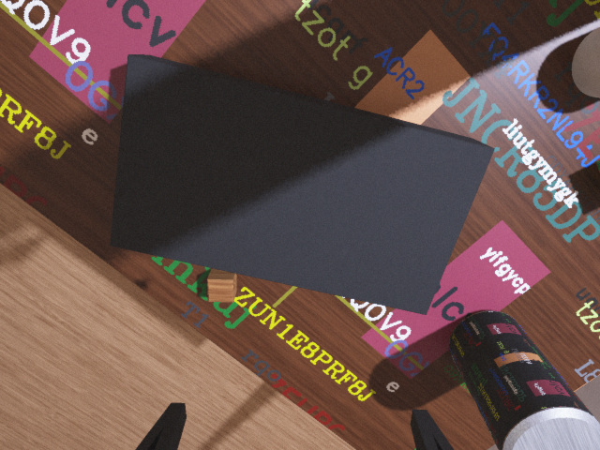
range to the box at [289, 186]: 11.9 inches
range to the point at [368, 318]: 15.4 inches
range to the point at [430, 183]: 11.9 inches
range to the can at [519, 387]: 11.8 inches
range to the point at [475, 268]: 14.7 inches
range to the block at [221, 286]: 14.0 inches
